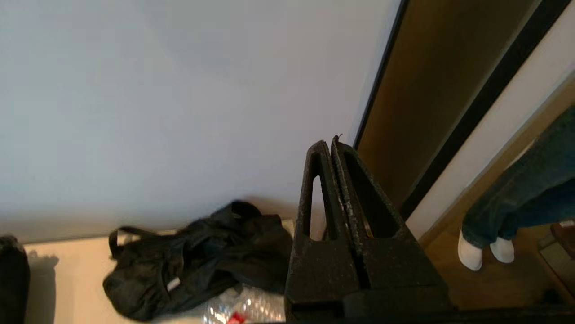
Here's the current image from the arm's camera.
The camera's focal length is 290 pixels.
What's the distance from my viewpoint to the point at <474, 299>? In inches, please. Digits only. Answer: 61.2
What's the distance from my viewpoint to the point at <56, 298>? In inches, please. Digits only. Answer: 29.1
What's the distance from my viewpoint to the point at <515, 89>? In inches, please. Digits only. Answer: 25.2
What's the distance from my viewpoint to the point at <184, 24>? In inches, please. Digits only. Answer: 16.7
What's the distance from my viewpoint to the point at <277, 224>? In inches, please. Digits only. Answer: 31.3
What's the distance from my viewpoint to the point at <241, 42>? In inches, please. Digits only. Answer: 17.9
